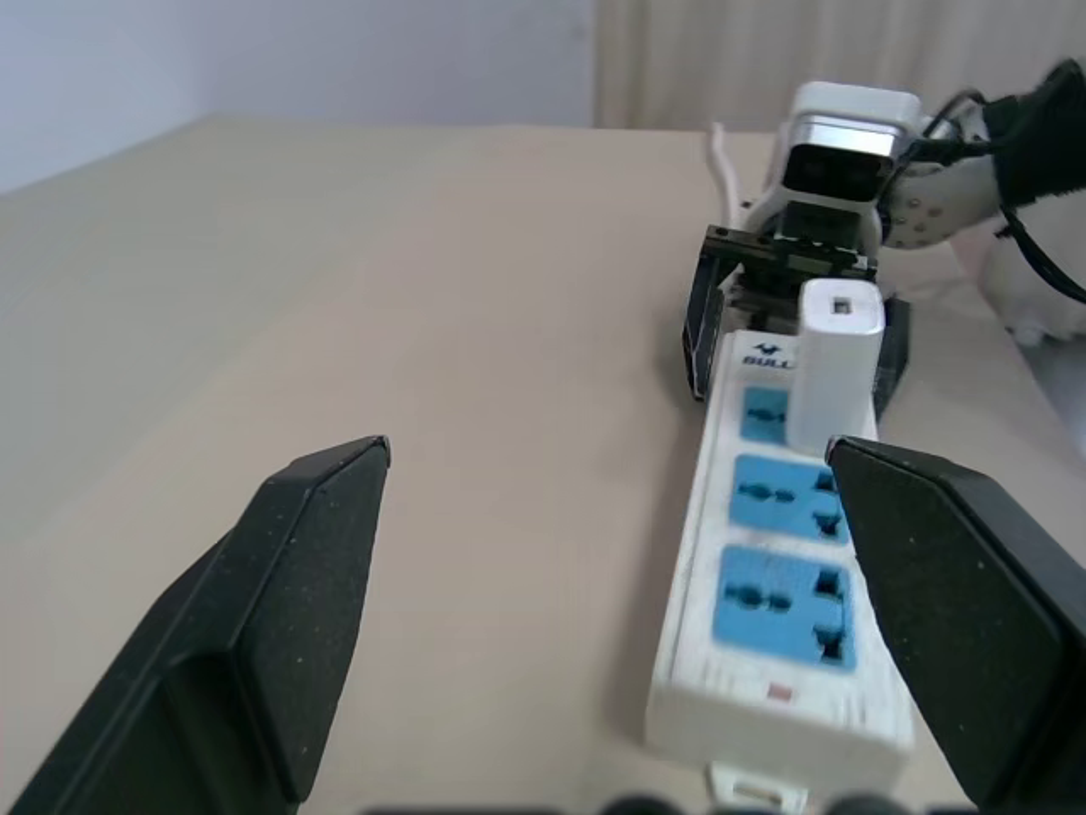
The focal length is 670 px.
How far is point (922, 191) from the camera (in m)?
0.33
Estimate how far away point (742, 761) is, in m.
0.17
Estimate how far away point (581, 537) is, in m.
0.23
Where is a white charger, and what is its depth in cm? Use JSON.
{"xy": [842, 318], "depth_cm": 20.7}
